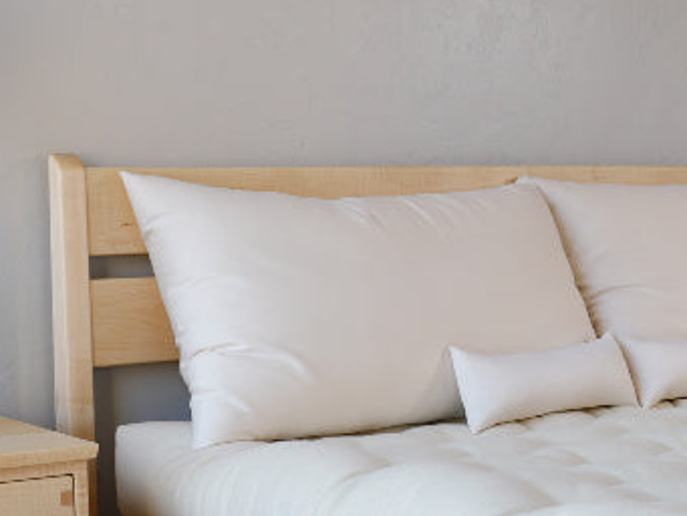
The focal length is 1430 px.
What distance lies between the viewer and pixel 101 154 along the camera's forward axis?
2309 mm

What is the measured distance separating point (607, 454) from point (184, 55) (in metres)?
1.00

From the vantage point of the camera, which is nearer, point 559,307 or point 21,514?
point 21,514

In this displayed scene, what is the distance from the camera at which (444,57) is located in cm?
274

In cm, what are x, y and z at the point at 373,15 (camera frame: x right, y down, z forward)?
(5, -44, 263)

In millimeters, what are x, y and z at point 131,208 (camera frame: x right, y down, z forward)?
(-333, -77, 2262)

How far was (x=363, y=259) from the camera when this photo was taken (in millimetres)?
2169

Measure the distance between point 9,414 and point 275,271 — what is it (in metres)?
0.49

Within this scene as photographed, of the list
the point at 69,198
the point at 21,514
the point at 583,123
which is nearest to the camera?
the point at 21,514

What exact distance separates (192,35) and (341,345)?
643 millimetres

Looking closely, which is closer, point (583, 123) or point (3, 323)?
point (3, 323)

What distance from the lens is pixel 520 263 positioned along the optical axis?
2.33m

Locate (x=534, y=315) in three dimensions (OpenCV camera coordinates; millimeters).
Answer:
(304, 92, 2286)

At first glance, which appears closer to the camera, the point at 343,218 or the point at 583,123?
the point at 343,218

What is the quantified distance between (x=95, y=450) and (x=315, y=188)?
0.76m

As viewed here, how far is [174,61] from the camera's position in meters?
2.38

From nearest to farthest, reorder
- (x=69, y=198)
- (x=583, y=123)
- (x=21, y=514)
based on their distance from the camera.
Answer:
(x=21, y=514) < (x=69, y=198) < (x=583, y=123)

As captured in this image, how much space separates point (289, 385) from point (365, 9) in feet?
2.85

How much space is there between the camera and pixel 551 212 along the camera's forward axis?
102 inches

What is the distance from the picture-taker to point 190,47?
2.40 m

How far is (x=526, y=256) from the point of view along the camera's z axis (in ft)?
7.72

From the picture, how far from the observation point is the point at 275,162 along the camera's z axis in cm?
250

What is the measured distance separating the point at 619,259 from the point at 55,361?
100cm
